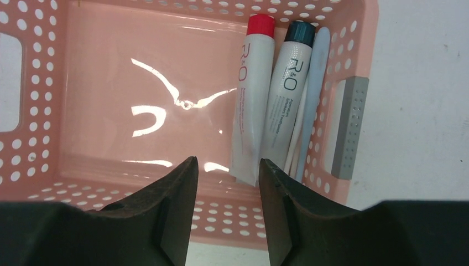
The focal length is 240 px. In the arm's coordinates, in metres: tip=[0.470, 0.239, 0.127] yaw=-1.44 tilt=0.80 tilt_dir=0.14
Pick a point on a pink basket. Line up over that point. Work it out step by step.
Pink basket: pixel (129, 87)
Where the gripper would land: (230, 141)
Error right in the picture ≈ -0.109 m
Error up in the picture ≈ 0.059 m
Picture right, in the arm's axes = (cos(yaw), sin(yaw)) = (cos(-1.44), sin(-1.44)) = (0.130, -0.991)
Picture up, in the arm's axes = (-sin(yaw), cos(yaw)) = (0.991, 0.130)
Move = error right × picture right + error up × picture up = -0.109 × (0.130, -0.991) + 0.059 × (0.991, 0.130) = (0.044, 0.116) m
Goal = tip + move = (0.470, 0.239) + (0.044, 0.116) = (0.514, 0.355) m
Length of the move = √(0.044² + 0.116²) = 0.124 m
Lined up before moving (within 0.02 m)? 0.124 ≥ 0.02, so no
